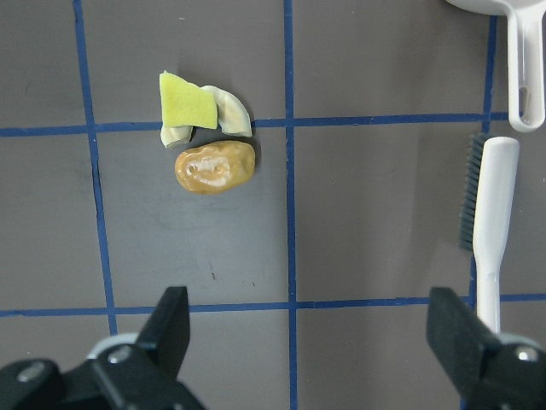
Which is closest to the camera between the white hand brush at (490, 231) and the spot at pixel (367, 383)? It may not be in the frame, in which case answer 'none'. The white hand brush at (490, 231)
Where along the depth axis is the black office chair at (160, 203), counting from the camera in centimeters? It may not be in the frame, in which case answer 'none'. none
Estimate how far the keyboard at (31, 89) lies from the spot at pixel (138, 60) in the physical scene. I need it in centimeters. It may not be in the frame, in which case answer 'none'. none
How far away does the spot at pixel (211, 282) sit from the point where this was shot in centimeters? 50.4 cm
